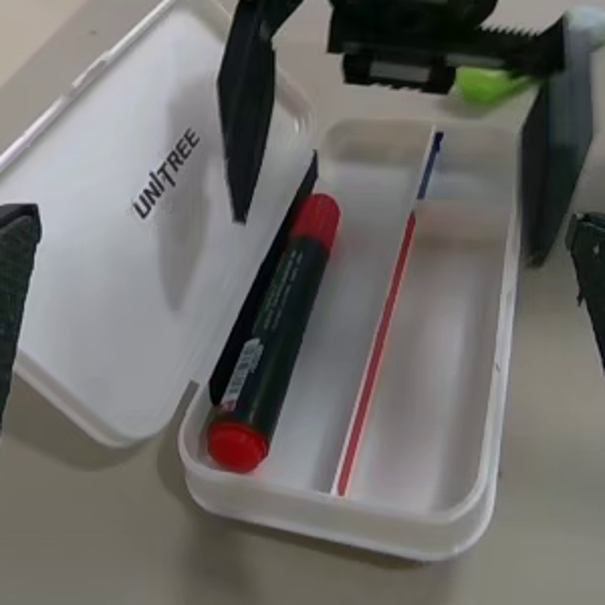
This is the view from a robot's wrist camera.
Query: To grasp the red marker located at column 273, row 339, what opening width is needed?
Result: 0.6 in
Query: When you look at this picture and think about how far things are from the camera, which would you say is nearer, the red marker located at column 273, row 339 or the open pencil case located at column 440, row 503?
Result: The open pencil case
